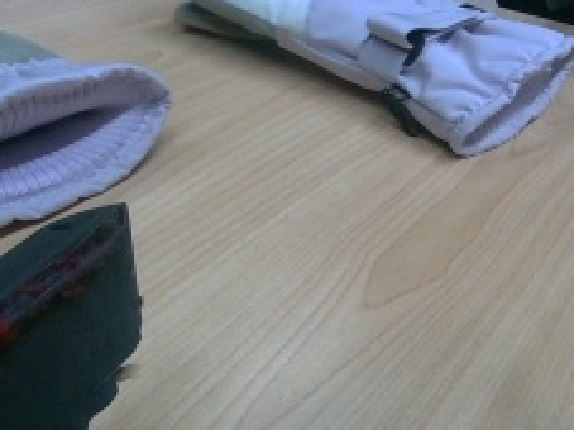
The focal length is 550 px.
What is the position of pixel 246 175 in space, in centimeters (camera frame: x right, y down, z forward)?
(-1.7, -1.7, 24.0)

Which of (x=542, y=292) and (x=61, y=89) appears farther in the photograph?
(x=61, y=89)

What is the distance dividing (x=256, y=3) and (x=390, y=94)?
4.16 inches

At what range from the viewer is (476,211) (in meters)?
0.22

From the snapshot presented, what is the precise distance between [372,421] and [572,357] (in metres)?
0.07

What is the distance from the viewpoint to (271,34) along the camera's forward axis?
0.32 m

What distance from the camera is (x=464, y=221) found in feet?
0.70

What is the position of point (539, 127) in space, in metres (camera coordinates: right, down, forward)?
(0.136, -0.047, 0.281)

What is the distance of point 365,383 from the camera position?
15.4 centimetres

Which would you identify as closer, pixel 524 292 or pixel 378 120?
pixel 524 292

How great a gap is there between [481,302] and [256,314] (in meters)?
0.07

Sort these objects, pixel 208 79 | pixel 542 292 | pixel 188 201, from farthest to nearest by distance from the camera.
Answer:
pixel 208 79 > pixel 188 201 > pixel 542 292

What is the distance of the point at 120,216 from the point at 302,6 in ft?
0.81

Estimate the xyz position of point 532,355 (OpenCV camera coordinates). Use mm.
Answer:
(75, 43, 160)

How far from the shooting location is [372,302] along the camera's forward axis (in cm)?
17.9

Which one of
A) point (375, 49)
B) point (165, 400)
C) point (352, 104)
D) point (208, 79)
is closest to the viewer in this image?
point (165, 400)

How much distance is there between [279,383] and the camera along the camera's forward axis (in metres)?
0.15

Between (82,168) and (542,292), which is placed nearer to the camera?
(542,292)

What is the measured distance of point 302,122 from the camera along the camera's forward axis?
279 mm

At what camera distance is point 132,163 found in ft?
0.78

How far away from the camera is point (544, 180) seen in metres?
0.24

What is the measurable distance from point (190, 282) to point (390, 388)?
74mm

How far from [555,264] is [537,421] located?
0.232 feet
